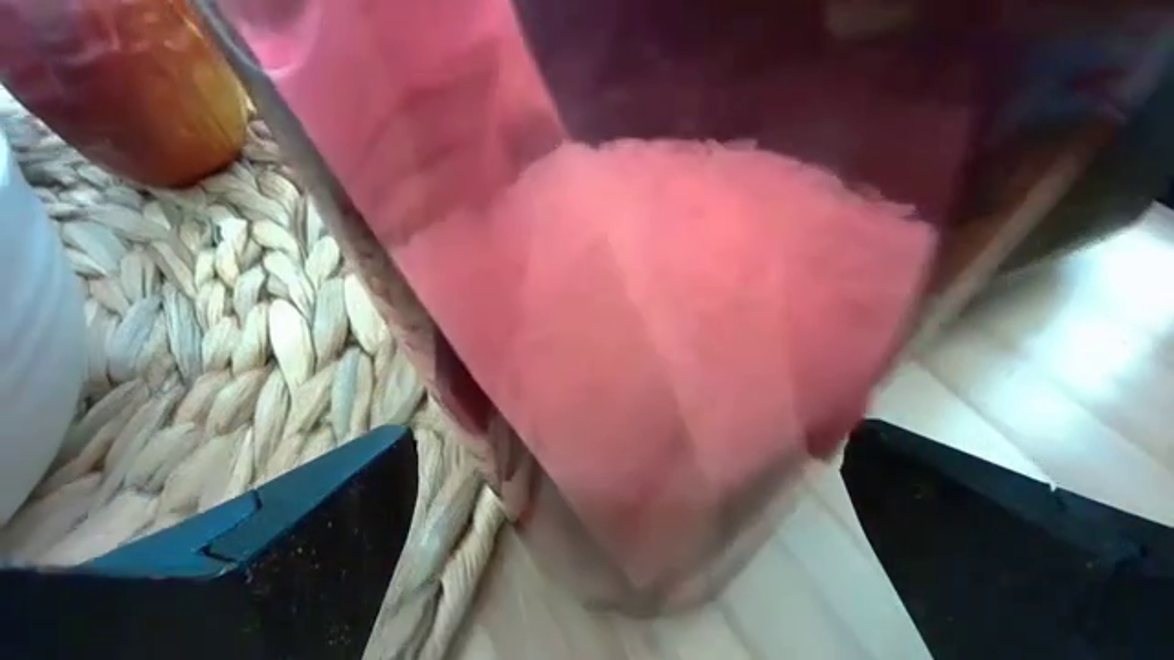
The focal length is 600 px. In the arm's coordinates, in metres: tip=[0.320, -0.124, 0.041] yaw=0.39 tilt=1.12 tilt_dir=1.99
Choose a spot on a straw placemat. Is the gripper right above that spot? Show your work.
Straw placemat: at (250, 369)
Spot straight below the gripper: (640, 545)
Error right in the picture: about -0.114 m
Error up in the picture: about 0.052 m
Picture right, in the arm's axes = (cos(yaw), sin(yaw)) = (cos(0.39), sin(0.39)) = (0.925, 0.380)
Picture up, in the arm's axes = (-sin(yaw), cos(yaw)) = (-0.380, 0.925)
Move = error right * picture right + error up * picture up = -0.114 * (0.925, 0.380) + 0.052 * (-0.380, 0.925) = (-0.125, 0.005) m
Target = tip + move = (0.320, -0.124) + (-0.125, 0.005) = (0.195, -0.119) m
Length of the move = sqrt((-0.125)^2 + 0.005^2) = 0.125 m
Lined up (within 0.02 m)? 0.125 >= 0.02, so no
